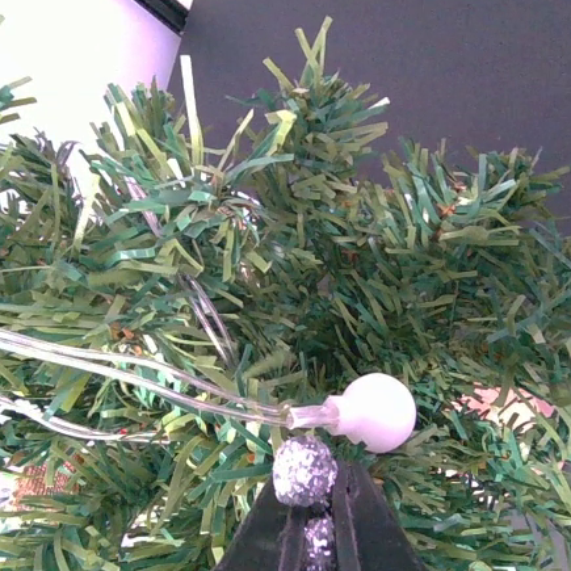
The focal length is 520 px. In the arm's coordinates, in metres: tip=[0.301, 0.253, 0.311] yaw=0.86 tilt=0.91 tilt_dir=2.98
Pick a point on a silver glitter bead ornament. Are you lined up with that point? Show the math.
Silver glitter bead ornament: pixel (305, 469)
Spot straight below the gripper: (461, 477)
Offset right in the picture ≈ 0.014 m (measured parallel to the ground, though from here the point appears left of the landing spot)
Offset up in the picture ≈ 0.004 m
Picture right, in the arm's axes = (cos(yaw), sin(yaw)) = (cos(0.86), sin(0.86)) = (0.652, 0.758)
Picture up, in the arm's axes = (-sin(yaw), cos(yaw)) = (-0.758, 0.652)
Move = offset right × picture right + offset up × picture up = 0.014 × (0.652, 0.758) + 0.004 × (-0.758, 0.652) = (0.006, 0.013) m
New position = tip + move = (0.301, 0.253) + (0.006, 0.013) = (0.307, 0.266) m
Distance to move = √(0.006² + 0.013²) = 0.014 m
Lined up (within 0.02 m)? 0.014 < 0.02, so yes
